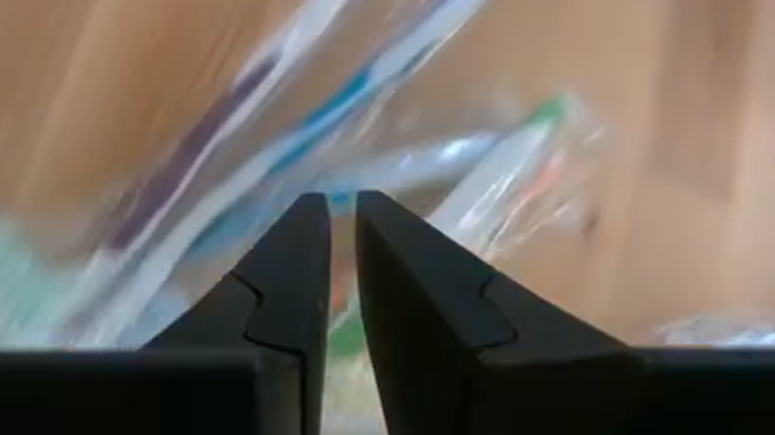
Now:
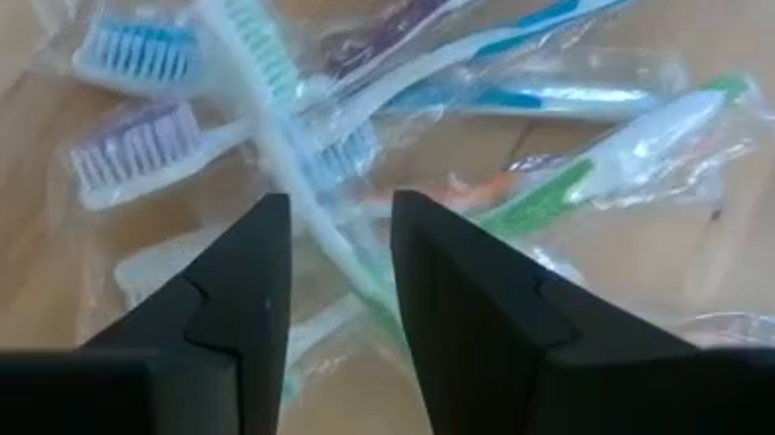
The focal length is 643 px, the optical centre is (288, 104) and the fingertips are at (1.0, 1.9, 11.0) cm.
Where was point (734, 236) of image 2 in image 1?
[616, 238]
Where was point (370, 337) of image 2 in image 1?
out of view
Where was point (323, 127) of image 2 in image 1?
[107, 314]
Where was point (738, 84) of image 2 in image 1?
[558, 110]
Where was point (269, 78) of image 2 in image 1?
[9, 311]
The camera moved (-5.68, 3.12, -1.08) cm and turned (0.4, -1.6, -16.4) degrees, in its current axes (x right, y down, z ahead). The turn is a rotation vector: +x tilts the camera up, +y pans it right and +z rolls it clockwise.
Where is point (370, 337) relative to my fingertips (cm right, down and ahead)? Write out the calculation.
Same point in image 1: out of view, so can't triangulate
Depth ≈ 17.1 cm
Right of the camera = (x - centre x) × depth / focal length = (370 - 288) × 17.1 / 643 = 2.2 cm
Down from the camera = (y - centre y) × depth / focal length = (337 - 104) × 17.1 / 643 = 6.2 cm
From the fingertips = (right, down, depth) - fingertips = (2.2, 6.2, 17.1) - (1.0, 1.9, 11.0) = (1.2, 4.3, 6.1) cm
Between the fingers? no
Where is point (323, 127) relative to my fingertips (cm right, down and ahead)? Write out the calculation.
Same point in image 1: (107, 314)
Lens distortion: small
With the camera's turn undone = (107, 314) rotated by (-0.4, 1.6, 16.4) degrees = (74, 260)
Shift in x = 74 - 323 = -249 px
Pixels from centre = 74 - 288 = -214 px
Depth = (focal length × move right - pixels from centre × move ahead) / shift = (643 × (-5.68) - (-214) × (-1.08)) / (-249) = (-3652.24 - 231.12) / (-249) = -3883.36 / (-249) = 15.6 cm
Right of the camera = (x - centre x) × depth / focal length = (323 - 288) × 15.6 / 643 = 0.8 cm
Down from the camera = (y - centre y) × depth / focal length = (127 - 104) × 15.6 / 643 = 0.6 cm
From the fingertips = (right, down, depth) - fingertips = (0.8, 0.6, 15.6) - (1.0, 1.9, 11.0) = (-0.2, -1.3, 4.6) cm
Between the fingers? no
